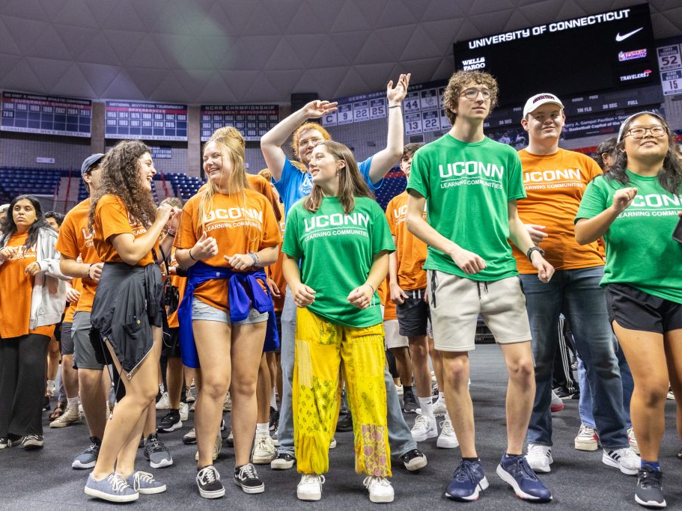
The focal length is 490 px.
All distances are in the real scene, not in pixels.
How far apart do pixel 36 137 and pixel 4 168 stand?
1.40 meters

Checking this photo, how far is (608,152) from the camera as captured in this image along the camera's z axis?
267 cm

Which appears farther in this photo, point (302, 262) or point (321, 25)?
point (321, 25)

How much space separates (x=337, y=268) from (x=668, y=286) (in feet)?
4.37

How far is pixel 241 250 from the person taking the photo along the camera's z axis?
237cm

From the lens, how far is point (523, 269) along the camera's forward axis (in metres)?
2.47

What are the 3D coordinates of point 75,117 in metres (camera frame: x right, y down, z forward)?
(-8.02, -4.16, 15.08)

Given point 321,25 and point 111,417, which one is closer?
point 111,417

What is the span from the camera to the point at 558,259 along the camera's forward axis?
95.9 inches

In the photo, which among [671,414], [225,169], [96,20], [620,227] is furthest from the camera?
[96,20]

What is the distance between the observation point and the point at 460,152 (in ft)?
7.23

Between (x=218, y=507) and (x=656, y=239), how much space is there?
2.06 meters

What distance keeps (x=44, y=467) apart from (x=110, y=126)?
48.2ft

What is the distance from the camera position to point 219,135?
8.31 feet

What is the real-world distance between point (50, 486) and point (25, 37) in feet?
49.5

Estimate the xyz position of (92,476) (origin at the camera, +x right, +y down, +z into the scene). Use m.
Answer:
(-1.05, 0.93, 2.10)

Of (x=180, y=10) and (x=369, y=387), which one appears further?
(x=180, y=10)

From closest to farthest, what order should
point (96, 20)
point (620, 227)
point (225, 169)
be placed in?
point (620, 227)
point (225, 169)
point (96, 20)

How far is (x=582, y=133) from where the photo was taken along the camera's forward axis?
12.2 metres

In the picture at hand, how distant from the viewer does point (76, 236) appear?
8.71ft

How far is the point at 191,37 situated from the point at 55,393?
38.0ft

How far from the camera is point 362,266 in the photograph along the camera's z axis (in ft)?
7.27

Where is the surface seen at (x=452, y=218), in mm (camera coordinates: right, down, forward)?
(492, -162, 2169)
